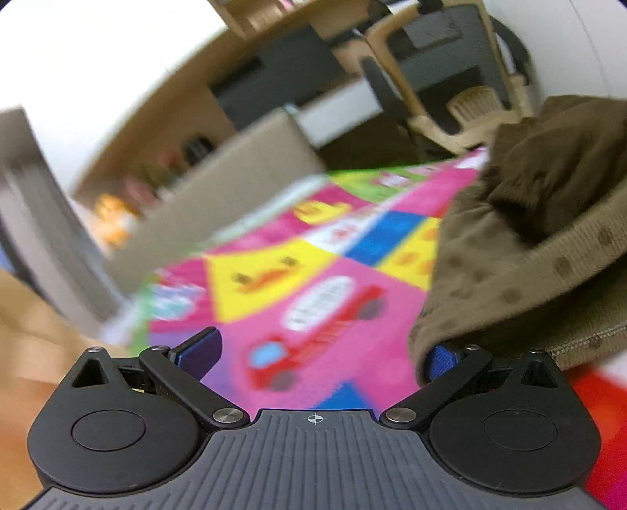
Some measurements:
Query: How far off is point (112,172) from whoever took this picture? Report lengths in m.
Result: Maybe 1.701 m.
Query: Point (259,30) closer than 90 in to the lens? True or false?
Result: true
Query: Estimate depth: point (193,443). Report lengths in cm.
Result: Approximately 4.8 cm.
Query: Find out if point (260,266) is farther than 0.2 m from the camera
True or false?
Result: true
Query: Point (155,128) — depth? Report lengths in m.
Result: 1.582 m.
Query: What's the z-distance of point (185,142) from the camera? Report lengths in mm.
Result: It's 1571 mm away.
